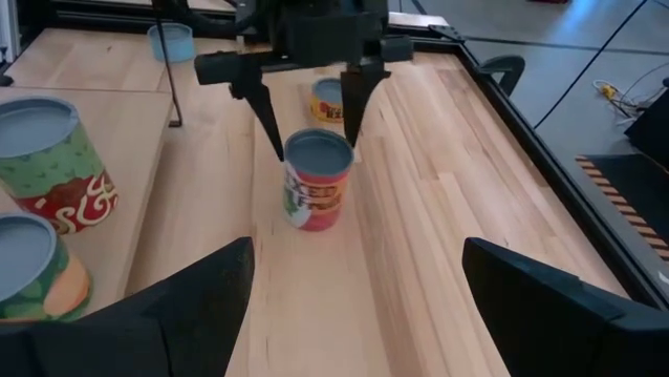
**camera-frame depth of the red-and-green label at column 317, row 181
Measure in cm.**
30.8 centimetres

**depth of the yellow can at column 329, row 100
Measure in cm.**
46.8 centimetres

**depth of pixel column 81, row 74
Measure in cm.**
47.9 centimetres

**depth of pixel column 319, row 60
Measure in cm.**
24.1 centimetres

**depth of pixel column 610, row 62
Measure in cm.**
296.5 centimetres

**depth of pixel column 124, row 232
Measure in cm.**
27.6 centimetres

